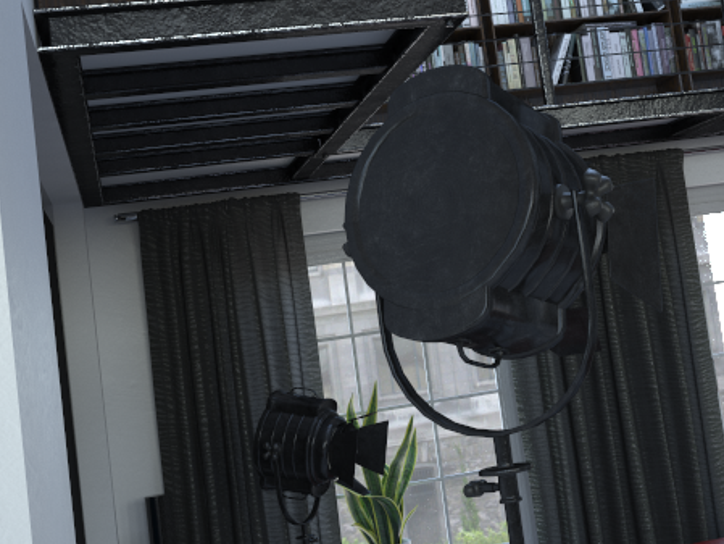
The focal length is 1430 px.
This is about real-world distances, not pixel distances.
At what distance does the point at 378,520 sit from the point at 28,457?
184 inches

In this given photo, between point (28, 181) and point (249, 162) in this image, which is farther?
point (249, 162)

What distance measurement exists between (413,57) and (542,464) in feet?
10.2

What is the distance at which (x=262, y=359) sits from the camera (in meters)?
6.16

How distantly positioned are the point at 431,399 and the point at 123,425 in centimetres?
134

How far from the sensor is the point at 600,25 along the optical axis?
250 inches

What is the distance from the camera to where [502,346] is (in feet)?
6.53

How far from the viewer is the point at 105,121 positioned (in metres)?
4.27

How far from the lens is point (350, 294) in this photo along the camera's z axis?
6.52 meters

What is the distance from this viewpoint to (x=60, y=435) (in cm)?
245

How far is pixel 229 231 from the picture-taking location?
6.22 metres

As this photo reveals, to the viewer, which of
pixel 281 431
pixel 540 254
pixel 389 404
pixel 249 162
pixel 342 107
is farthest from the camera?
pixel 389 404

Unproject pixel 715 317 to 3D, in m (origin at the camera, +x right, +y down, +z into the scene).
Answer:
(1.69, 0.22, 6.78)

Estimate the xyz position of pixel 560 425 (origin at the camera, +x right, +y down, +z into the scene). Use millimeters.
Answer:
(877, 675, 6349)

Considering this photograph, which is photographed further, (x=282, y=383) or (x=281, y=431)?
(x=282, y=383)

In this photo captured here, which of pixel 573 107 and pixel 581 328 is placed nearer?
pixel 581 328

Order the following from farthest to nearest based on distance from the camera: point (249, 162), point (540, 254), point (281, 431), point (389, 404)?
point (389, 404), point (249, 162), point (281, 431), point (540, 254)

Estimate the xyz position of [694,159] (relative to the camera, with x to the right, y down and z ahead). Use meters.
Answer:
(1.57, -0.53, 6.66)

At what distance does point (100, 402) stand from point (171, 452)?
393 millimetres

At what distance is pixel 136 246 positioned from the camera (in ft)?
20.5

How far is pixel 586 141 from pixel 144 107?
110 inches

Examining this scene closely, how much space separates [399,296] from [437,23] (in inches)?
58.5

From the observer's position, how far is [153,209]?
6268mm
